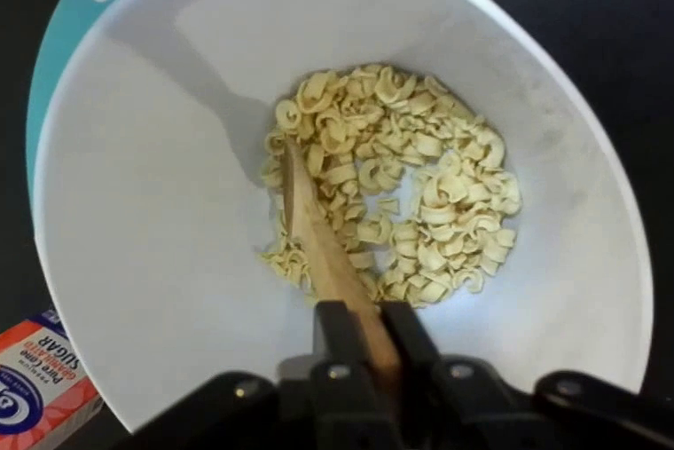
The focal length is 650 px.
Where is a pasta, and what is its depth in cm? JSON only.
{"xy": [383, 129], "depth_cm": 39.1}
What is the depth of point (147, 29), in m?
0.32
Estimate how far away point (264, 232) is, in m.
0.45
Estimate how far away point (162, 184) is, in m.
0.40
